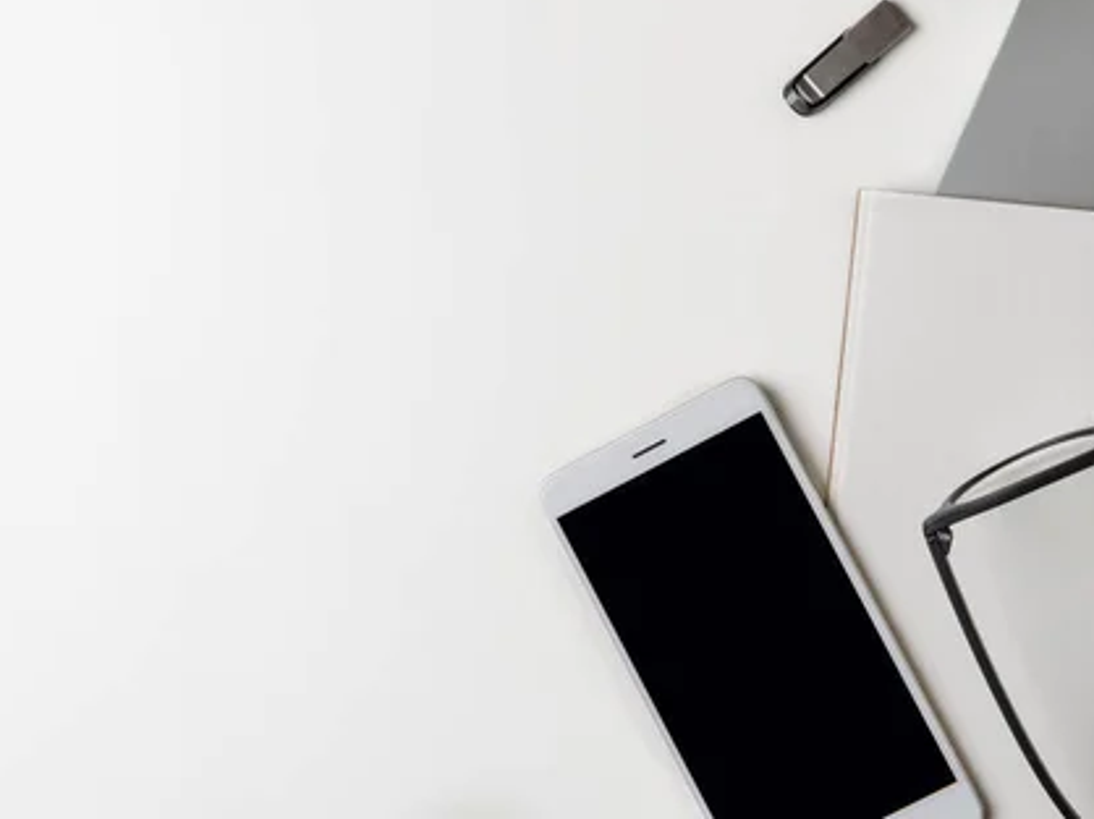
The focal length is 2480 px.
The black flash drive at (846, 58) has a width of 12 millimeters.
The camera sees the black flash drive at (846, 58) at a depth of 743 millimeters.
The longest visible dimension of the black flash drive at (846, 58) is 44 millimeters.
